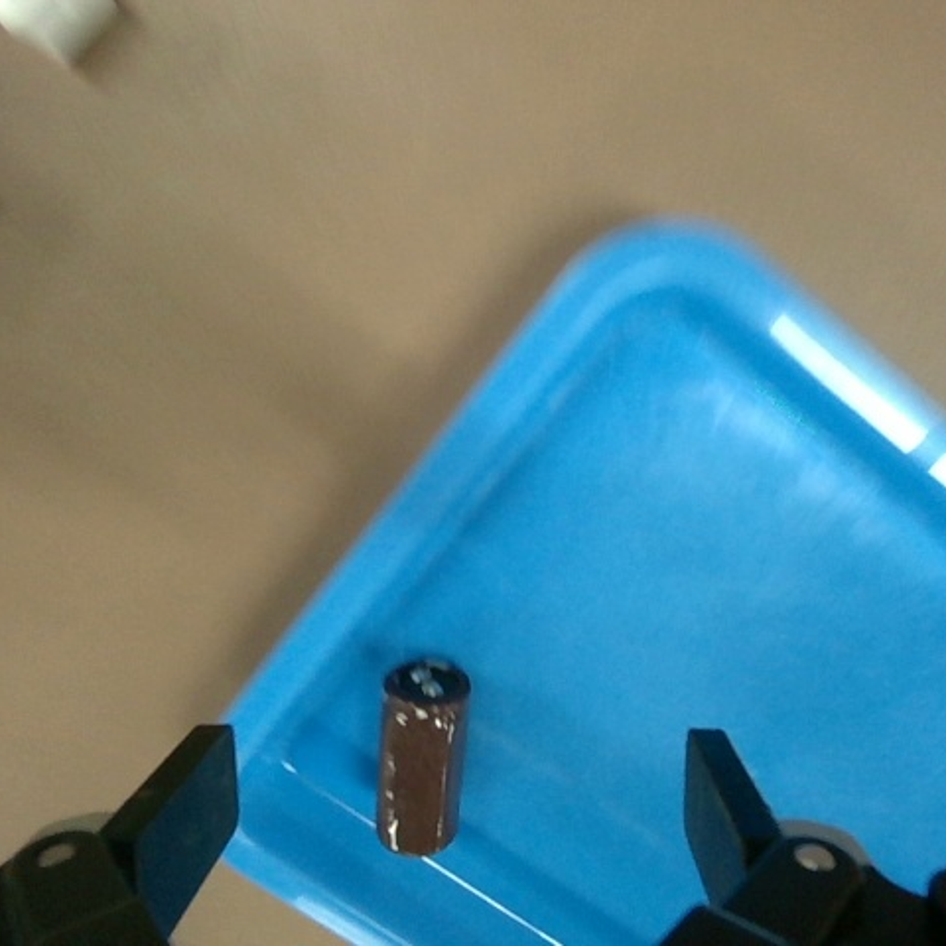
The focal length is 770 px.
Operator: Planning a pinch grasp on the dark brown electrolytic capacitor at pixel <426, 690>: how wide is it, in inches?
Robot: Around 1.0 inches across.
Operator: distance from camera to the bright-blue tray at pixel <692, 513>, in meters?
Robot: The bright-blue tray at pixel <692, 513> sits about 0.256 meters away.
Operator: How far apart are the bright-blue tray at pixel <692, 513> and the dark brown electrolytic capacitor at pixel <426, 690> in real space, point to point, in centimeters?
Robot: Somewhere around 10.6 centimeters.
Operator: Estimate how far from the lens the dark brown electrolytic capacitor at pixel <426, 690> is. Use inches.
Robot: Its depth is about 9.8 inches.
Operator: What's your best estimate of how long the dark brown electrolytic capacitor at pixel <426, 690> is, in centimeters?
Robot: Around 6.4 centimeters long.
